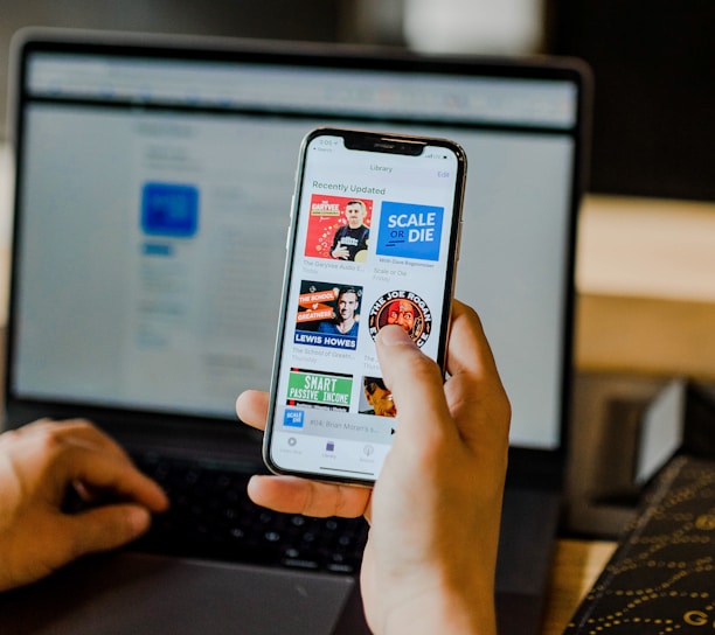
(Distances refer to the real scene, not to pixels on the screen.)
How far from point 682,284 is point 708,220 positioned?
35 centimetres

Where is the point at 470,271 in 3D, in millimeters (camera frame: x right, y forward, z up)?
(77, 600, 32)

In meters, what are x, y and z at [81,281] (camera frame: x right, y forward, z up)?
(-0.21, 0.68, 0.03)

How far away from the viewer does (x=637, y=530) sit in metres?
0.46

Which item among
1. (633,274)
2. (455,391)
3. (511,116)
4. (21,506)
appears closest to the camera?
(455,391)

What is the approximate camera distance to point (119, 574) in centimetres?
48

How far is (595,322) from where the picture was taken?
791 mm

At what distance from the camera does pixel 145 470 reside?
59 cm

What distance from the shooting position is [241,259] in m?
0.65

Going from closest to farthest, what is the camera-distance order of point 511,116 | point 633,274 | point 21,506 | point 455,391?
1. point 455,391
2. point 21,506
3. point 511,116
4. point 633,274

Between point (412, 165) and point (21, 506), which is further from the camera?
point (21, 506)

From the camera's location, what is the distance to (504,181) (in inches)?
24.2

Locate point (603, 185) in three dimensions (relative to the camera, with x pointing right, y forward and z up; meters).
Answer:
(0.38, 1.34, 0.20)

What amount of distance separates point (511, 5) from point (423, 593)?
1156mm

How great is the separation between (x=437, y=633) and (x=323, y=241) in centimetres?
18

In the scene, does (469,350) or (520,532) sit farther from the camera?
(520,532)

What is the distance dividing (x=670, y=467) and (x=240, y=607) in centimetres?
28

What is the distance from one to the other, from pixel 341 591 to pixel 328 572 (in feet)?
0.07

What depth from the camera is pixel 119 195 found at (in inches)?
26.0

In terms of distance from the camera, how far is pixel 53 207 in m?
0.68

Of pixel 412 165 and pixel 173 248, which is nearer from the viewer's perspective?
pixel 412 165

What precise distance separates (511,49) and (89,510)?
3.46 feet

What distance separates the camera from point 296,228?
41 centimetres
